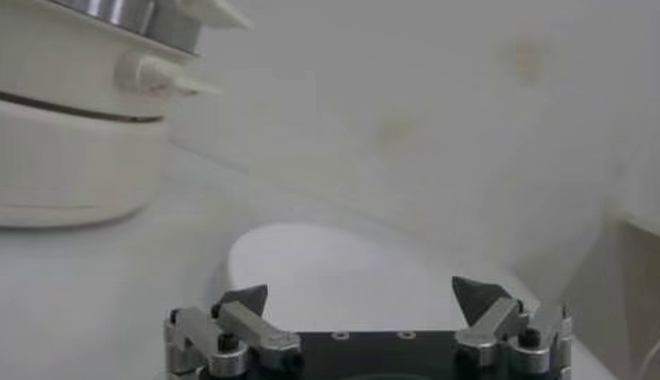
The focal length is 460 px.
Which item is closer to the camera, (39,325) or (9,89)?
(39,325)

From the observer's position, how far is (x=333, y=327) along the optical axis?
1.087 feet

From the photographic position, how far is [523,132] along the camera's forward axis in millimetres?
717

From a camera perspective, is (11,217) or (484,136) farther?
(484,136)

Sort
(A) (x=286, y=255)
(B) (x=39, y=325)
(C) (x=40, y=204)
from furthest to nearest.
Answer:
(A) (x=286, y=255), (C) (x=40, y=204), (B) (x=39, y=325)

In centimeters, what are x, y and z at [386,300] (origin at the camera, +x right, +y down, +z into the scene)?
(5.2, 10.1, 42.0)

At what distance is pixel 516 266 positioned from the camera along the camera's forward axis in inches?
29.78

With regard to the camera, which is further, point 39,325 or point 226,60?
point 226,60

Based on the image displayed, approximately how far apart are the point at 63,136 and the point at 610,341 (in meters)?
0.864

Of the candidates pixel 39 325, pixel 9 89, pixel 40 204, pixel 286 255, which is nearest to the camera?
pixel 39 325

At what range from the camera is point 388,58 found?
27.47 inches

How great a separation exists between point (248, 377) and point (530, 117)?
0.686m

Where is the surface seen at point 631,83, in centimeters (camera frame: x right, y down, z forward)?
(47.7, -16.7, 70.1)

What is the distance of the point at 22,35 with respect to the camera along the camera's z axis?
262 mm

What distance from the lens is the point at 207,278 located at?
35.3cm

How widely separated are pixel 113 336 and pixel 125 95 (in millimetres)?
165

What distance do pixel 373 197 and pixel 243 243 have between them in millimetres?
391

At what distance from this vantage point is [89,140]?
0.315m

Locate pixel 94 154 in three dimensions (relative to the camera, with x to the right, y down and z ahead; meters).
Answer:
(-0.164, -0.025, 0.322)

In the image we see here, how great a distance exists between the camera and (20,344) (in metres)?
0.220

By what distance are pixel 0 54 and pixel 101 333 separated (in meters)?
0.168

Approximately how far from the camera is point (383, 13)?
687mm

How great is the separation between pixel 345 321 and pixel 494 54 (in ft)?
1.713
